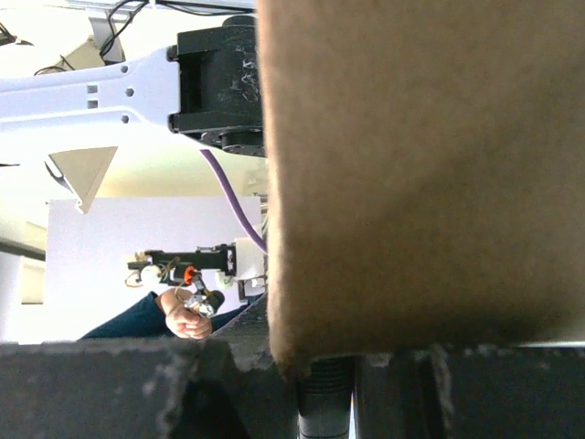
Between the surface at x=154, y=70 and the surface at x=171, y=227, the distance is 185 cm.
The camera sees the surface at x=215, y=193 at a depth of 214 cm.
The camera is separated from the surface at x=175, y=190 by 210 cm.
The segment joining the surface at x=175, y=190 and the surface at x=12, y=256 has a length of 206 cm.
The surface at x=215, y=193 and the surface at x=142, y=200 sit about 36 cm from each other.
